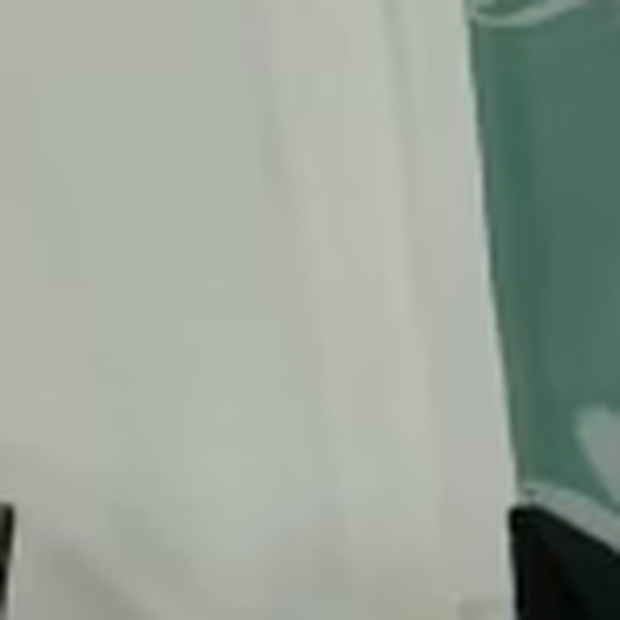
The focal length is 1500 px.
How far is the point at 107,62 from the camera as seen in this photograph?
9.91 inches

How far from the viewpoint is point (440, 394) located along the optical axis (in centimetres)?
26.4

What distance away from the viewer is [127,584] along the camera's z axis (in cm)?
31.6

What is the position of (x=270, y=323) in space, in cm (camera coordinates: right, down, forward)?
(-0.7, 0.2, 26.8)

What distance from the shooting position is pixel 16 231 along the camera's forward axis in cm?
27.8

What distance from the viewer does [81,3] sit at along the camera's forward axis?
247 millimetres

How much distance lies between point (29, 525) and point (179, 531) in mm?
36

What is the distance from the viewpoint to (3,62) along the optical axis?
0.849 ft

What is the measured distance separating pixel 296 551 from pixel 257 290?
5.9 centimetres

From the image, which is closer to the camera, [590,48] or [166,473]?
[590,48]

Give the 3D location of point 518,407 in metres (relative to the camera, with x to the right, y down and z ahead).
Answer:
(0.036, 0.017, 0.259)

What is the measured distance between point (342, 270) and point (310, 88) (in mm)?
34

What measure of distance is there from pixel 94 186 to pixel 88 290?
2.3 cm

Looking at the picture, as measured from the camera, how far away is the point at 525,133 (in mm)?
232

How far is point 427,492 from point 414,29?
9.0 cm

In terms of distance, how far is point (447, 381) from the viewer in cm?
26.2

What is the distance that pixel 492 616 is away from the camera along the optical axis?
0.935 feet

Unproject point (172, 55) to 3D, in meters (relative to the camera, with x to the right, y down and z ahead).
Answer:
(-0.023, -0.042, 0.247)
